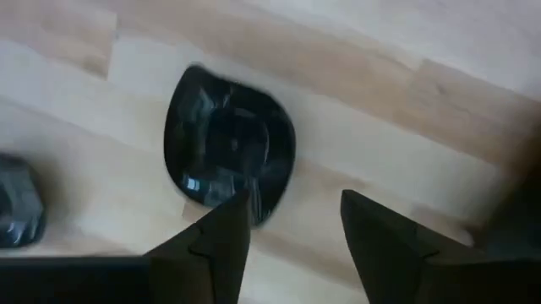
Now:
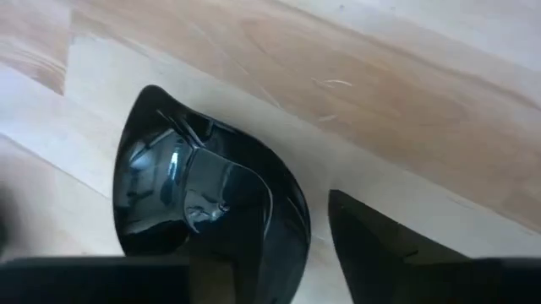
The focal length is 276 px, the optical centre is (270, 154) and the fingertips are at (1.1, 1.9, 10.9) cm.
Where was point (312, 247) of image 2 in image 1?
[296, 164]
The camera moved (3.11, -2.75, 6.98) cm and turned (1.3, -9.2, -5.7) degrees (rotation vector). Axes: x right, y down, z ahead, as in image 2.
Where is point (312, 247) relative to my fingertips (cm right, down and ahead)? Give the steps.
Same point in image 1: (296, 164)
Lens distortion: small
With the camera's turn undone = (296, 164) rotated by (-1.3, 9.2, 5.7) degrees = (340, 176)
Shift in y = 176 - 247 = -71 px
Pixels from centre = 176 - 154 = 22 px
Depth = (focal length × move down - pixels from centre × move ahead) / shift = (276 × (-2.75) - 22 × 6.98) / (-71) = (-759 - 153.56) / (-71) = -912.56 / (-71) = 12.9 cm
Right of the camera = (x - centre x) × depth / focal length = (312 - 270) × 12.9 / 276 = 2.0 cm
Down from the camera = (y - centre y) × depth / focal length = (247 - 154) × 12.9 / 276 = 4.3 cm
From the fingertips = (right, down, depth) - fingertips = (2.0, 4.3, 12.9) - (1.1, 1.9, 10.9) = (0.9, 2.4, 2.0) cm
Would closing now pinch that exact spot? no
